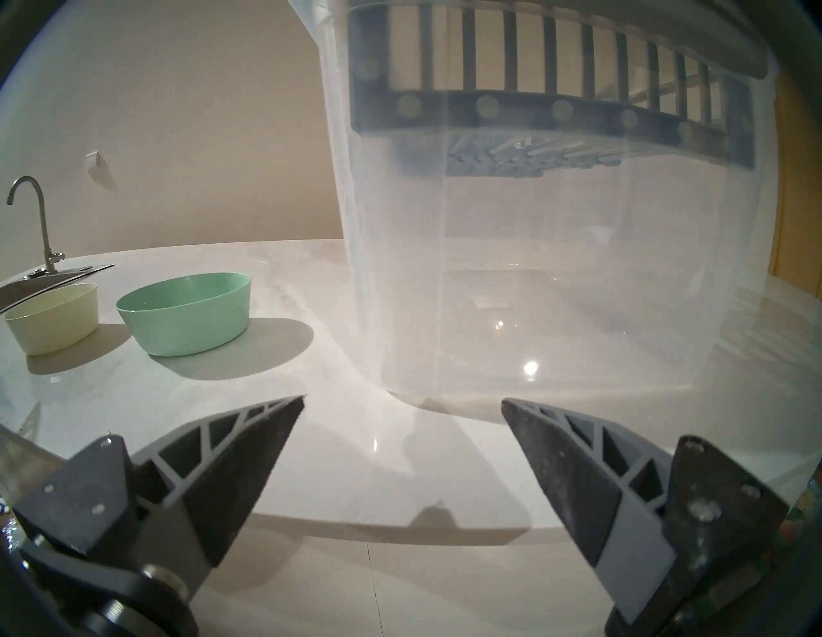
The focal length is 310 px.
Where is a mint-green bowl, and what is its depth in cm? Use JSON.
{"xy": [187, 315], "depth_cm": 22.0}
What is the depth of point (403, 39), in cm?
11.1
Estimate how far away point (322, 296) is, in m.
0.391
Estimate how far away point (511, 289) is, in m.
0.158
